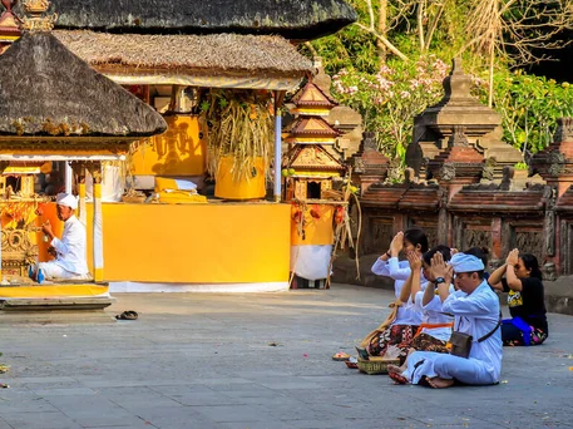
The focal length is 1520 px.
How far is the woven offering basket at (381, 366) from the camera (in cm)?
1225.8
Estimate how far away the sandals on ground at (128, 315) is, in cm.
1735.9
